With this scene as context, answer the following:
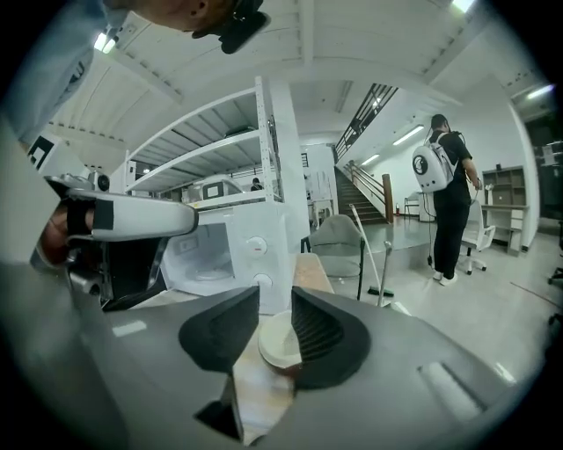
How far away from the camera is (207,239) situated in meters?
0.583

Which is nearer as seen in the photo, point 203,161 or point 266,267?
point 266,267

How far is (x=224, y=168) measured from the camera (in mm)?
1356

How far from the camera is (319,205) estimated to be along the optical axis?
310.0 cm

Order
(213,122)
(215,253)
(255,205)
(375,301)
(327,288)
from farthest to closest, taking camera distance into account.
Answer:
(213,122) → (375,301) → (215,253) → (327,288) → (255,205)

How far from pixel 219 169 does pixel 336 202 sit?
100.32 inches

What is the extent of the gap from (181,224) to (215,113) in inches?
54.24

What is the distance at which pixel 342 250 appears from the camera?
112.6cm

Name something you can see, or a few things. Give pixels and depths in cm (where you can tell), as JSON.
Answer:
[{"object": "microwave", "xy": [220, 256], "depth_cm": 58.6}, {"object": "cup", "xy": [276, 344]}, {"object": "broom", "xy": [376, 291]}, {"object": "grey chair", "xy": [339, 243], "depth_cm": 114.3}, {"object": "backpack", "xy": [431, 169]}]

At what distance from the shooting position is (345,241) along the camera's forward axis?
110.2 centimetres

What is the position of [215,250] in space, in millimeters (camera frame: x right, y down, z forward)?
(-308, 136, 599)

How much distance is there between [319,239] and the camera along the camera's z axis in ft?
3.903

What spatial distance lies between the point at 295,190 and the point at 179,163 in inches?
41.73

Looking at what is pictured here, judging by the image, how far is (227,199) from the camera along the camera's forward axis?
2.789 ft

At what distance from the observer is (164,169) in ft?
3.095

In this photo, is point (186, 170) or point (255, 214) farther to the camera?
point (186, 170)

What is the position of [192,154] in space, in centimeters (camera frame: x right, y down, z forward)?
(-68.1, -53.3, 87.1)

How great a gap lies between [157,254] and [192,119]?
4.691 ft
